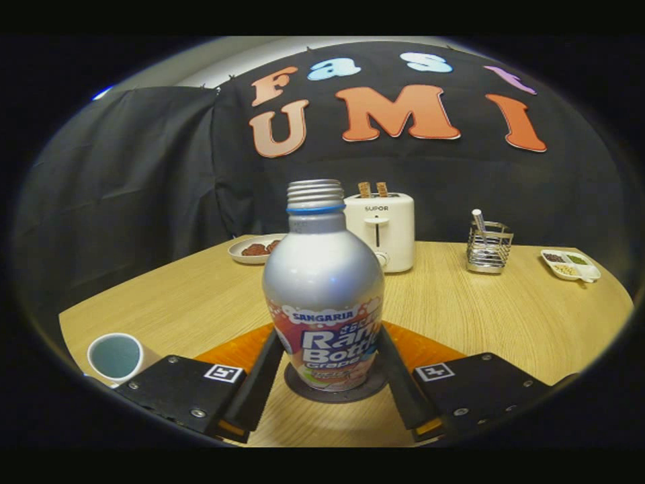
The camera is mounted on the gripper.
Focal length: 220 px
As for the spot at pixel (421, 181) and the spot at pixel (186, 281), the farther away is the spot at pixel (421, 181).
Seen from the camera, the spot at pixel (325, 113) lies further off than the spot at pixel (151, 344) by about 17 inches.
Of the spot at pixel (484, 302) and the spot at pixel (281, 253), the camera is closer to the spot at pixel (281, 253).
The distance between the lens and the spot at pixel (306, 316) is 4 inches.
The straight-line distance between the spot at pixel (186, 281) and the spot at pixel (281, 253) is 18 inches.
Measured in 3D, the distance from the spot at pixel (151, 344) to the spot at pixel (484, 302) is 19 inches.
